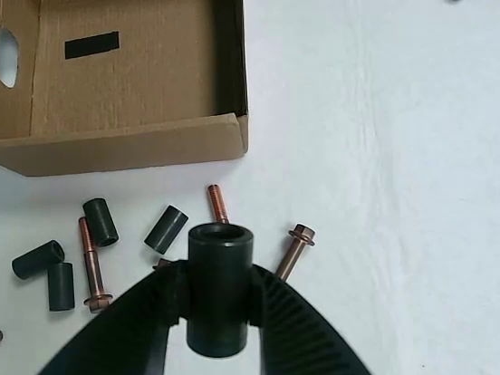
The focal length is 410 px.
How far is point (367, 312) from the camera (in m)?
0.278
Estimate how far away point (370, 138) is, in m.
0.306
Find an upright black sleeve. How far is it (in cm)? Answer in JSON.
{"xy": [218, 271], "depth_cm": 12.8}
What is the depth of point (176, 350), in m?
0.287
